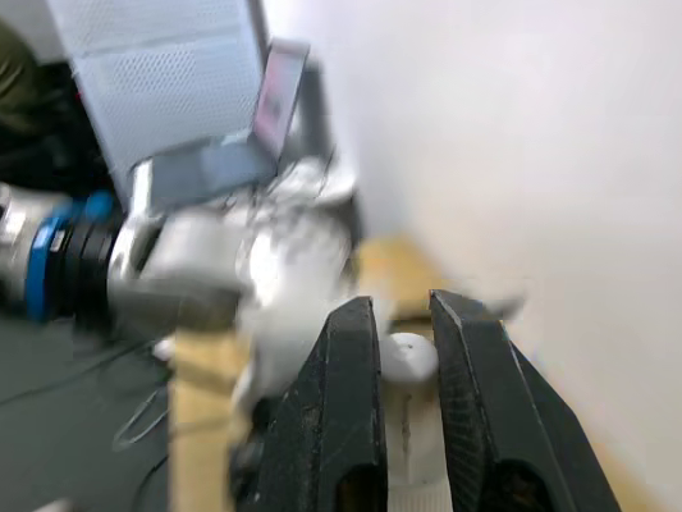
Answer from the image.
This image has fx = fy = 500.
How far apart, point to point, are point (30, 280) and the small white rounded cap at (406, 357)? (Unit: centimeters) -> 22.7 centimeters
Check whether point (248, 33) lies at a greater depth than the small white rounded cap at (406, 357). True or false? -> True
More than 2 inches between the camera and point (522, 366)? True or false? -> True
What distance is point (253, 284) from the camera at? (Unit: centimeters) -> 23.2 centimeters
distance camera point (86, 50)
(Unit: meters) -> 1.094 meters
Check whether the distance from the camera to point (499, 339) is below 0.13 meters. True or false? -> True
